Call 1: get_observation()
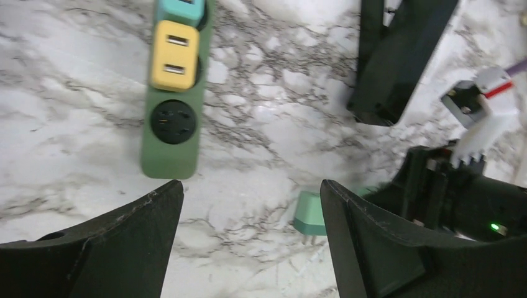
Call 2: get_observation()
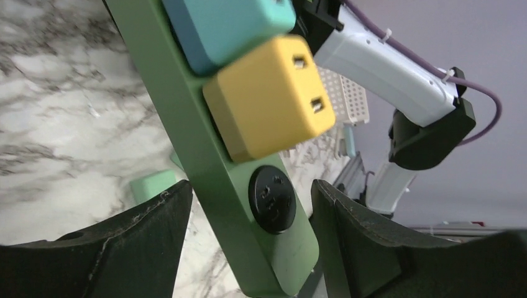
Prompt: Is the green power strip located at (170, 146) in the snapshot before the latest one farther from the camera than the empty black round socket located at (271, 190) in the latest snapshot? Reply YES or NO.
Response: YES

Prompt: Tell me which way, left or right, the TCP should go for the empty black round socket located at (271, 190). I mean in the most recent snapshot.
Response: right

